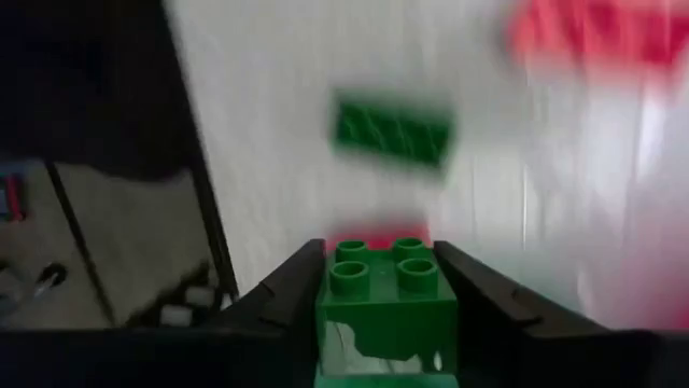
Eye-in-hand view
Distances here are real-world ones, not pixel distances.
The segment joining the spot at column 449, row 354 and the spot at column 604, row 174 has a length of 15.2 cm.
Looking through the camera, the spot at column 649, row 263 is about 18.1 cm away.
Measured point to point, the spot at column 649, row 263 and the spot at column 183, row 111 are 30.0 cm apart.
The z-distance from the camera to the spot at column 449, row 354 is 7.5 cm.
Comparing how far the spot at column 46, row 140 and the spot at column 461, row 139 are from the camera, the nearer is the spot at column 461, row 139.
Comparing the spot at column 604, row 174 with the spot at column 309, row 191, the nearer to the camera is the spot at column 604, row 174.
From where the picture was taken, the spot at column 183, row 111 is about 25.0 cm away.
